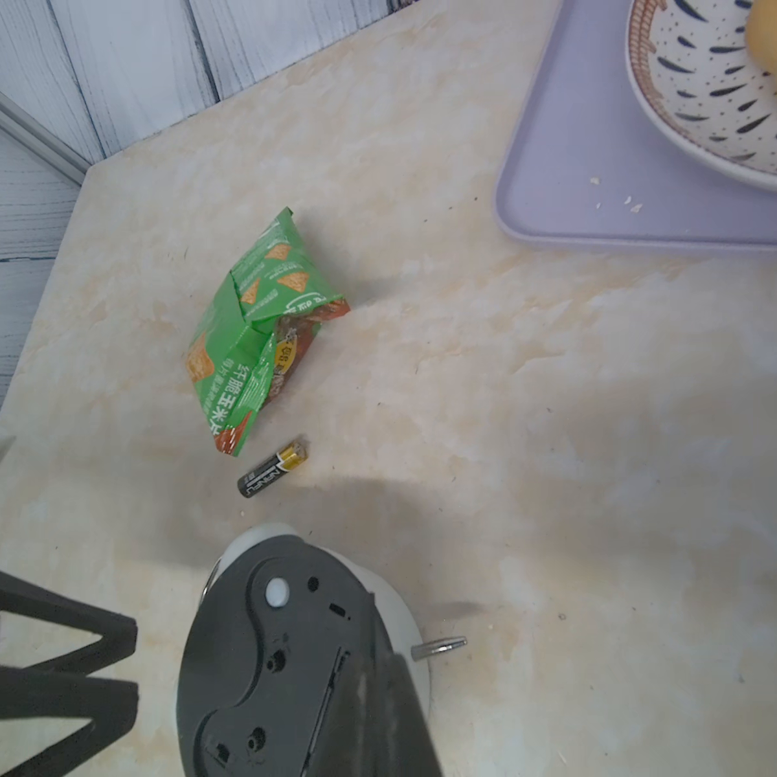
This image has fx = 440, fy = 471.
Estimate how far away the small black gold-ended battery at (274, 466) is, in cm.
29.0
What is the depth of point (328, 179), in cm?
34.1
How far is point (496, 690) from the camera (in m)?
0.19
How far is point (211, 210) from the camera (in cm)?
41.2
